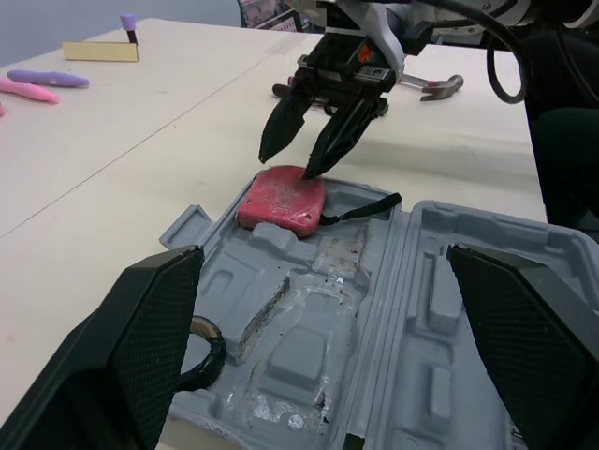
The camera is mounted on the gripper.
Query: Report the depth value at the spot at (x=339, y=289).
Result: Approximately 22.9 centimetres
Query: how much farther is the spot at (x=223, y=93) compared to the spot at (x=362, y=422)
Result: Approximately 34.5 centimetres
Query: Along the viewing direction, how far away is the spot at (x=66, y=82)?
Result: Approximately 52.3 centimetres
